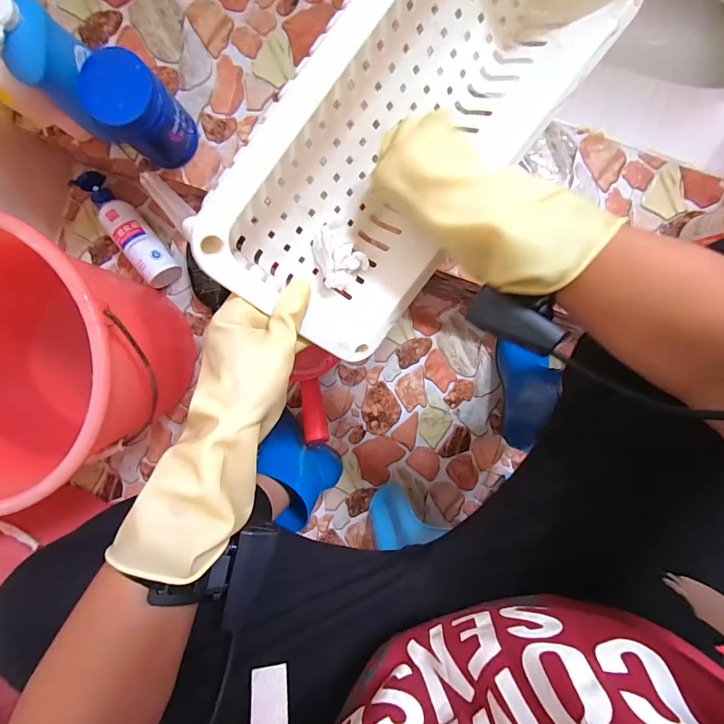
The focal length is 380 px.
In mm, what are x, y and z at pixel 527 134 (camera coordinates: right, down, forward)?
(165, -228, 382)

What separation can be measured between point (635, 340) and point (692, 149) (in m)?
0.554

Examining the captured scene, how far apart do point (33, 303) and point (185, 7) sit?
1.670 feet

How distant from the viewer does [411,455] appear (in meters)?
0.727

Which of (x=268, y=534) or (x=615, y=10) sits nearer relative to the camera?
(x=268, y=534)

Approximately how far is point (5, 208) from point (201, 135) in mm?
340

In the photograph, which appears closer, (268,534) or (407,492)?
(268,534)

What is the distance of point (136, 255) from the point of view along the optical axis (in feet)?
2.117

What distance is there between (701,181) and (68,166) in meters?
1.058

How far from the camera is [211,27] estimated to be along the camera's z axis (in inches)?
22.24

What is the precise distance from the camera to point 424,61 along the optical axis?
39.0 centimetres

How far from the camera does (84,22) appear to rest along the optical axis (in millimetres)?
573

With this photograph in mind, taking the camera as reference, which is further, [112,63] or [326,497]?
[326,497]

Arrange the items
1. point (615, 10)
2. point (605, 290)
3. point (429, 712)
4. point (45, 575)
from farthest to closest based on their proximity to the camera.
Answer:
1. point (615, 10)
2. point (45, 575)
3. point (605, 290)
4. point (429, 712)

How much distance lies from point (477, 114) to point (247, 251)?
287mm

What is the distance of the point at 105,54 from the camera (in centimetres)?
45.4

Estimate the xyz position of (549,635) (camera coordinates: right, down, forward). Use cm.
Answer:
(9.7, 14.1, 19.7)

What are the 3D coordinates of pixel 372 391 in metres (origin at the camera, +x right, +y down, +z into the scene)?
(0.020, 0.056, 0.721)

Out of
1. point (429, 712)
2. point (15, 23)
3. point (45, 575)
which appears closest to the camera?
point (429, 712)

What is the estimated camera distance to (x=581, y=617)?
0.208 m

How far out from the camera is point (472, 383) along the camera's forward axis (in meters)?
0.720

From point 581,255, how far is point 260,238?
28.3 centimetres

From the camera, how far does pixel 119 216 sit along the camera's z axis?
2.155 ft
